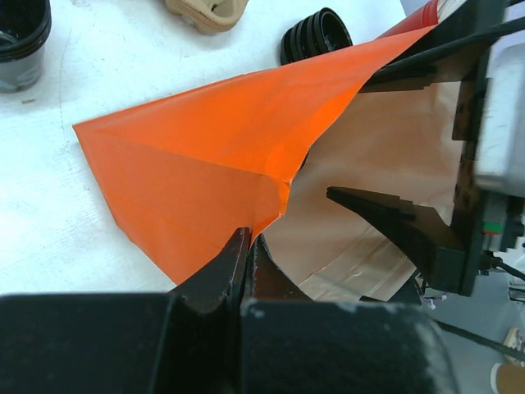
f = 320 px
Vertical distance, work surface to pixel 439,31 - 29.7cm
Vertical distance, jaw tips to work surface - 24.5cm
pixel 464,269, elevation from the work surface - 29.7cm
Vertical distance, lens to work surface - 37.8cm
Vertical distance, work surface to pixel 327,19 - 7.0cm
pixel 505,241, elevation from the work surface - 30.9cm
